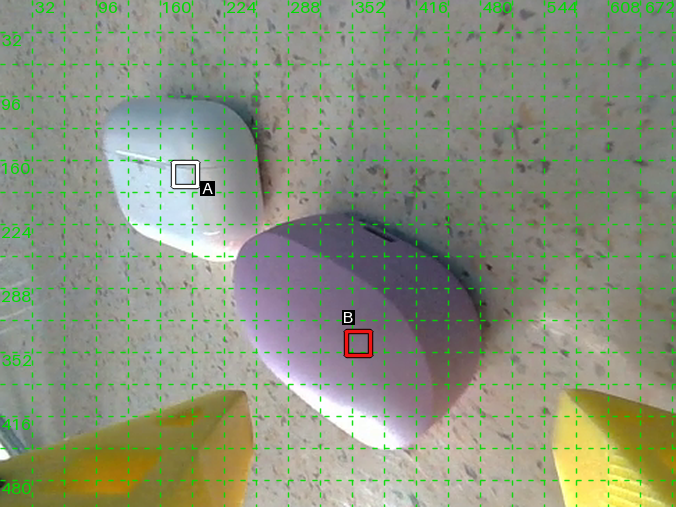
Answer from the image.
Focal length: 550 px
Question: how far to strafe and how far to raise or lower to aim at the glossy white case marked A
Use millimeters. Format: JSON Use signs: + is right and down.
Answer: {"right_mm": -55, "down_mm": -20}

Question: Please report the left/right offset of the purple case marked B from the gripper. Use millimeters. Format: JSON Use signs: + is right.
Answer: {"right_mm": -9}

